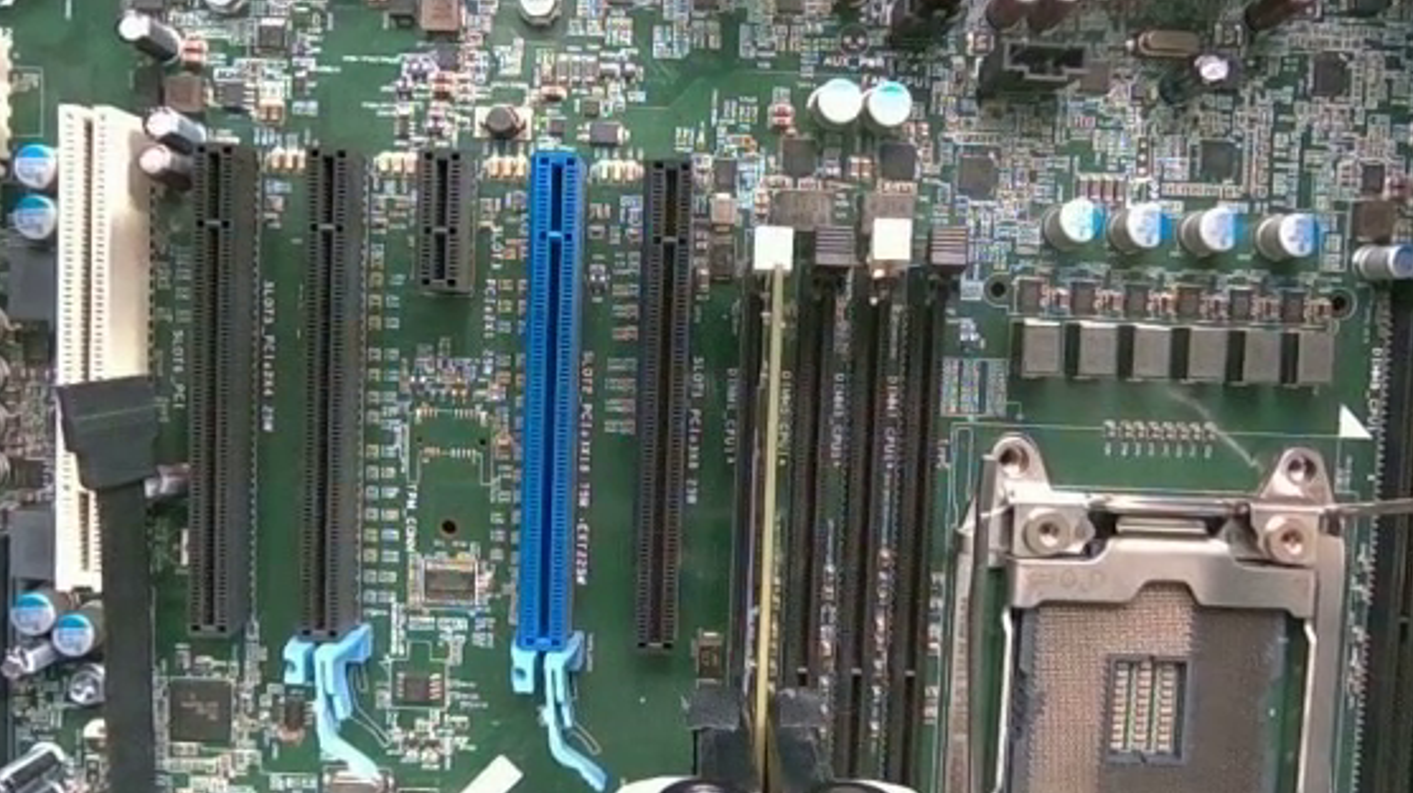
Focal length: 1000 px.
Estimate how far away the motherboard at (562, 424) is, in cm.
19.2
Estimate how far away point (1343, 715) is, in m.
0.194
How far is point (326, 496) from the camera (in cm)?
18.4
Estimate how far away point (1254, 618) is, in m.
0.190
